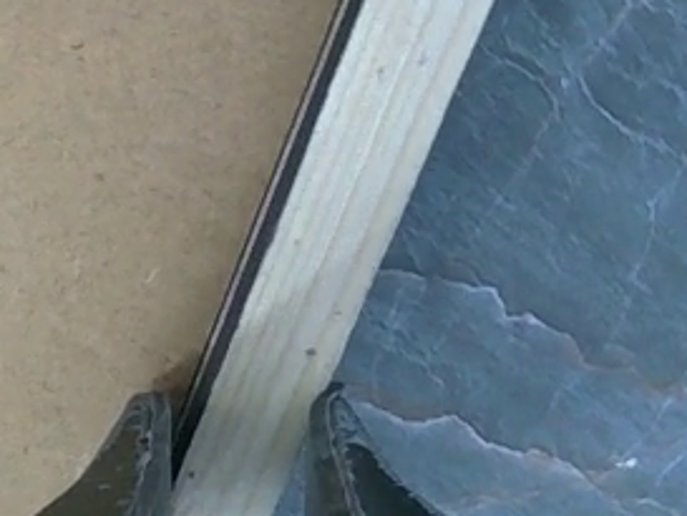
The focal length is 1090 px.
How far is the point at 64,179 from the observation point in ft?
0.449

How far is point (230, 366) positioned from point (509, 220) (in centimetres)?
4.9

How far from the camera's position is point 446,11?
0.133m

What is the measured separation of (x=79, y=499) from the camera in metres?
0.100

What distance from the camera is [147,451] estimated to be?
0.377ft

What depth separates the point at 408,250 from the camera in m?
0.162

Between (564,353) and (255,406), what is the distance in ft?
0.178

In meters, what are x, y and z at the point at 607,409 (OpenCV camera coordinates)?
(0.042, 0.025, 0.180)

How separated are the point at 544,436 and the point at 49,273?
0.085 metres

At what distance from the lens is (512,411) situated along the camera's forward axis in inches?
6.93

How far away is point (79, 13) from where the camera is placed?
0.428ft

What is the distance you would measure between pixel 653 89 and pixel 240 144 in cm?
6.2

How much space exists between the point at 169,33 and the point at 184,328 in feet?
0.131

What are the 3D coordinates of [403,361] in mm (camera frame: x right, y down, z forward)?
(9, 16, 169)

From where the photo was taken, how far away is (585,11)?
0.155 meters

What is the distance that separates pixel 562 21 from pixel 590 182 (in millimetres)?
25

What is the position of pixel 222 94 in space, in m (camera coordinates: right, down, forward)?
(-0.016, -0.021, 0.138)

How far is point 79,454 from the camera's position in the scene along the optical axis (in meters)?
0.151
